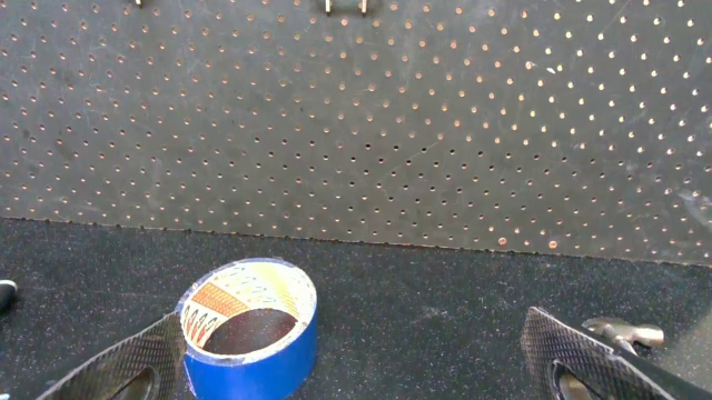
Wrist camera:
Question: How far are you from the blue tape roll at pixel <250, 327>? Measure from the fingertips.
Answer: about 20.7 cm

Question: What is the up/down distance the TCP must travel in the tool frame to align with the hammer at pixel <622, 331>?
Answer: 14.3 cm down

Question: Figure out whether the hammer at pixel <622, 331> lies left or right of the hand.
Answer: right

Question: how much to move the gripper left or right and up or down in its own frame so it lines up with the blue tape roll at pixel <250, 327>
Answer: 8.2 cm left and 14.2 cm down

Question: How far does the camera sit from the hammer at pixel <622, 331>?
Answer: about 27.6 cm

